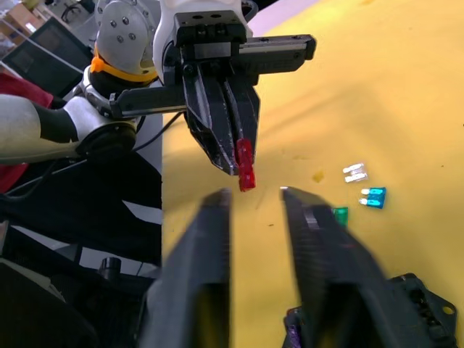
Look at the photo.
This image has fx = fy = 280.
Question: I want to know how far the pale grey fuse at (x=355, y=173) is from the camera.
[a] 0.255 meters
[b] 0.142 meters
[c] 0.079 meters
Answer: [a] 0.255 meters

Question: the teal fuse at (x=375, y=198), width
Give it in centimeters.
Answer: 2.0 centimeters

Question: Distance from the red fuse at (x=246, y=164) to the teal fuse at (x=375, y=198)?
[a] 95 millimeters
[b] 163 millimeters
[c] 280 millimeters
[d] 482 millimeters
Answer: [b] 163 millimeters

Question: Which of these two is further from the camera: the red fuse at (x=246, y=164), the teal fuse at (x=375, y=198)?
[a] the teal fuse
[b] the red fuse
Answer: [a] the teal fuse

